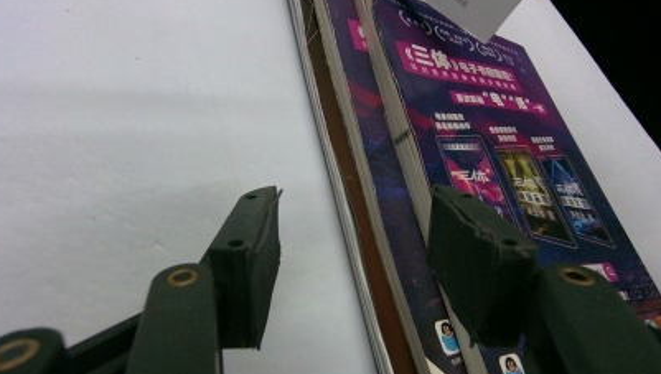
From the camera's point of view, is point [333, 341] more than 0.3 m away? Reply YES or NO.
NO.
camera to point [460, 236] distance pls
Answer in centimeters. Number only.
8.5
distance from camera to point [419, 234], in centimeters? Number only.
16.3
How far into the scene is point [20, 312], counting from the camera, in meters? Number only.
0.095
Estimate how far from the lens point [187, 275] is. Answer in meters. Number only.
0.067
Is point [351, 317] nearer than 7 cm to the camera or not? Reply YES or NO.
NO.
